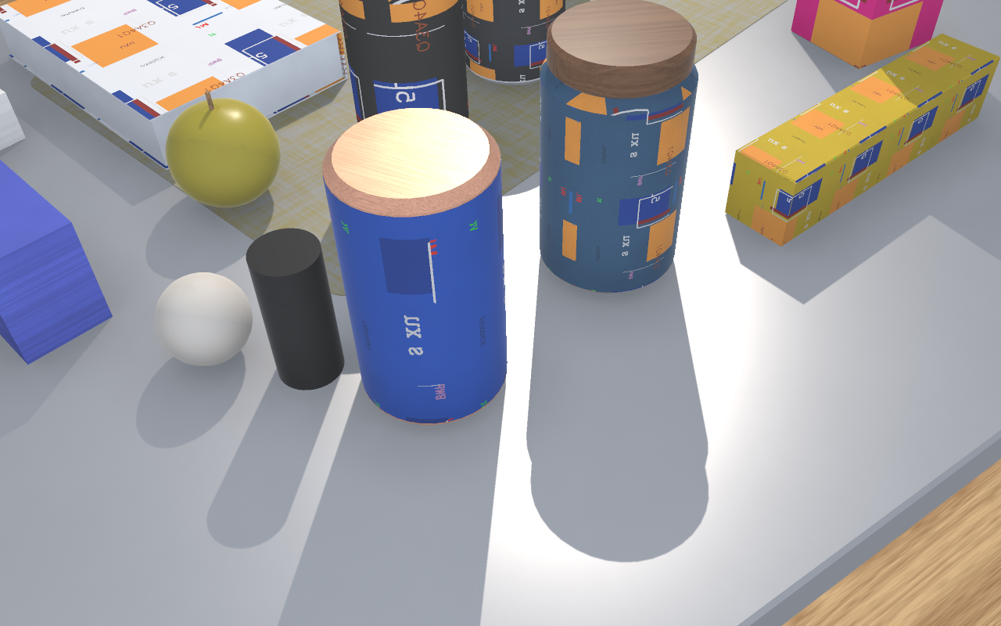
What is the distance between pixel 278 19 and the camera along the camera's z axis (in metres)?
0.610

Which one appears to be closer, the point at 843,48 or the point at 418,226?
the point at 418,226

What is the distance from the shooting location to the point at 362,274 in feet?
1.158

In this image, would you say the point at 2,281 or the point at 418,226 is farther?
the point at 2,281

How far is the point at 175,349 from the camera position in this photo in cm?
41.5

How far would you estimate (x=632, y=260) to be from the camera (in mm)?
446

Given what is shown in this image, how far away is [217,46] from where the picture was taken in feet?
1.923

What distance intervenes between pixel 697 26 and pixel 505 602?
45.7 centimetres

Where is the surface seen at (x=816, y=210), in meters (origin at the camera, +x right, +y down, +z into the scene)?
(0.164, -0.054, 0.491)

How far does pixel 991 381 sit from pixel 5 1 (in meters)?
3.003

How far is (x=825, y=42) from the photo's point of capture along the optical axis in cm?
62.8

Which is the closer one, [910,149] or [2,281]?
[2,281]

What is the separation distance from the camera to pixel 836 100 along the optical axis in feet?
1.676

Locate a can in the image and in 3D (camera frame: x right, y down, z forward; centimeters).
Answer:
(421, 260), at (-2.8, -1.9, 34.0)

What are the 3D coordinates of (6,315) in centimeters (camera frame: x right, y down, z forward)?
(-22.1, 0.1, 42.2)

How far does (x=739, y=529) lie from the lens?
0.368 metres

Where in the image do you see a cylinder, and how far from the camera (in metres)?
(296, 307), 0.391 metres

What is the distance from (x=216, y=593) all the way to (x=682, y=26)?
29.6 centimetres

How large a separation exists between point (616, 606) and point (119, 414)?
0.233 metres
